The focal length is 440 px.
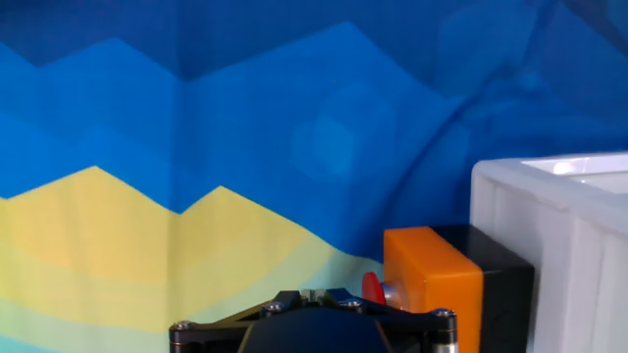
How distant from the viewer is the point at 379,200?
0.306 m

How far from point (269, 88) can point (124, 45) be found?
8.2cm

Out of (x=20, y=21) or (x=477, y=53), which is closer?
(x=20, y=21)

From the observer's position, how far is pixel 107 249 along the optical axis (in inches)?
10.36

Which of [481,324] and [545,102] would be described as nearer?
[481,324]

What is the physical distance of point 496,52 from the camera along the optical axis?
0.303 metres

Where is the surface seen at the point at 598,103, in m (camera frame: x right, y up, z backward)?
(0.213, 0.060, -0.338)

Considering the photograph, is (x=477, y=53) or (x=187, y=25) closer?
(x=187, y=25)

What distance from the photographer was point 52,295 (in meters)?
0.261

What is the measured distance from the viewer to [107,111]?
24.6 centimetres

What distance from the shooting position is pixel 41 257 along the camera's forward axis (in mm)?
254

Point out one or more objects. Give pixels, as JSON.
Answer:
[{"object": "button", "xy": [372, 290]}]

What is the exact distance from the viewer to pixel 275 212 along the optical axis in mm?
287

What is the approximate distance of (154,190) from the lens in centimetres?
26.3

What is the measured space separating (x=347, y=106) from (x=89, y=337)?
0.705 feet

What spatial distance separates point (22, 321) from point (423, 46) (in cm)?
29.6

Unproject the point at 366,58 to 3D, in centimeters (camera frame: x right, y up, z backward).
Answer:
(3.1, 7.8, -27.9)

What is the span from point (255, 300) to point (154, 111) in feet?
0.452
